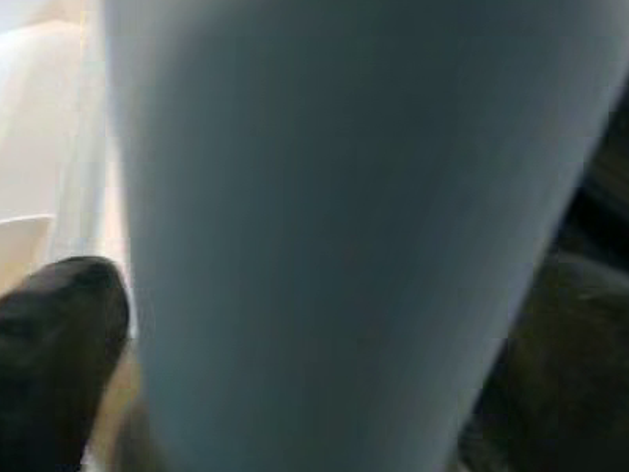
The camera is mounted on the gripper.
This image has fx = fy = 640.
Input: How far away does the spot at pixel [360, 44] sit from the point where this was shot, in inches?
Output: About 2.4in
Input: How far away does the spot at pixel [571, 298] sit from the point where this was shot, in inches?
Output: About 2.9in
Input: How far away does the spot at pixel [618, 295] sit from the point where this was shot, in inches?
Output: About 2.9in
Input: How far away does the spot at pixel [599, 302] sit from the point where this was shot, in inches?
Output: About 2.8in
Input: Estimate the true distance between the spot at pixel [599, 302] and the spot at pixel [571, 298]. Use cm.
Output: About 0.3cm
